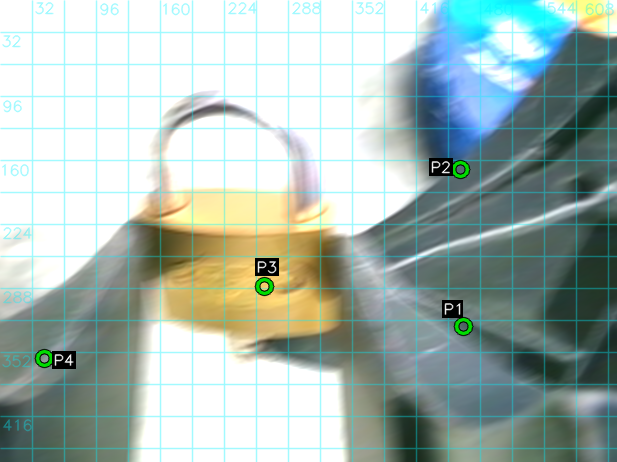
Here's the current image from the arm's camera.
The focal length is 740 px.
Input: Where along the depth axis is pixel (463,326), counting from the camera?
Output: 18.0 cm
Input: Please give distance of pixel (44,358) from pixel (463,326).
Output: 11.7 cm
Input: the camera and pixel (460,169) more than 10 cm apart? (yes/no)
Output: Yes
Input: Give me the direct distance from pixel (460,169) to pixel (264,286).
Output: 7.4 cm
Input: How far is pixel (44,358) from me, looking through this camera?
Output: 8.4 cm
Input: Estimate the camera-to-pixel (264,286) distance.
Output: 14.1 cm
